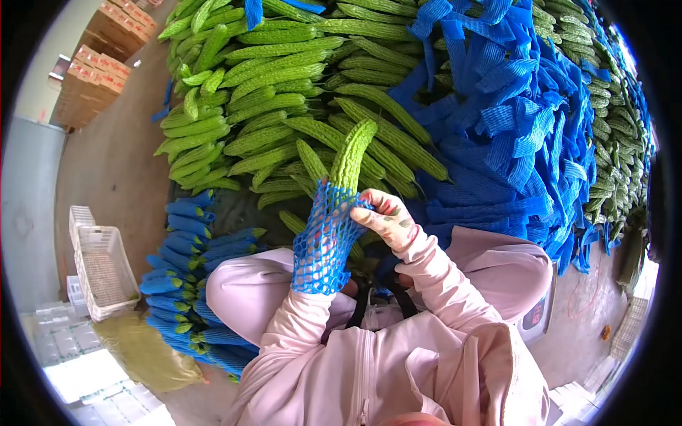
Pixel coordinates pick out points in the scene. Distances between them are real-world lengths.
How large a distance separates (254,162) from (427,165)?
487 millimetres

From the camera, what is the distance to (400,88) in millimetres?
548

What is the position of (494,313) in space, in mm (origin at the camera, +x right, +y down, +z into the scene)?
(263, 174, 248)

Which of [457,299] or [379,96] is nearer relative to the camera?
[457,299]

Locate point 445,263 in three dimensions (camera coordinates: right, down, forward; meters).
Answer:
(0.178, 0.090, 0.303)

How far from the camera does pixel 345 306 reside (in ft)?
1.472

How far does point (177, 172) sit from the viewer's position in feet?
2.280

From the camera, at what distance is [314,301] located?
326mm

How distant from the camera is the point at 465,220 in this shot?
0.474m

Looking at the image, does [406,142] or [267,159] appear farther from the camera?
[267,159]

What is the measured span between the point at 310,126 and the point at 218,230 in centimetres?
57.6

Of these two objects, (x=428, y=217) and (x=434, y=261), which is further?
(x=428, y=217)

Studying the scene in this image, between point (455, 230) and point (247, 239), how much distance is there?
0.646m

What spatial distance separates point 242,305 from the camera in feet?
1.094

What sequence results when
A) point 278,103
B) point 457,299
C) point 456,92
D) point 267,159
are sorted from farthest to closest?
point 267,159 > point 278,103 > point 456,92 > point 457,299

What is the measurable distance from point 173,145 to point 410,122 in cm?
80.7

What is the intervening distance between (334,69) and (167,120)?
2.021 feet

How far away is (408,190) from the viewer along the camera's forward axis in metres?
0.585

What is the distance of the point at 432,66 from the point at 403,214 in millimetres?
499

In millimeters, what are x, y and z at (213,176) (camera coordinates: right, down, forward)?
(-456, -112, 746)

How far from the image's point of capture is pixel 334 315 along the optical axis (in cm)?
43.6

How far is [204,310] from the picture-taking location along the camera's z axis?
1.837ft

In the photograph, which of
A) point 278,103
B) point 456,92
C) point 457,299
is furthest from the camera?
point 278,103
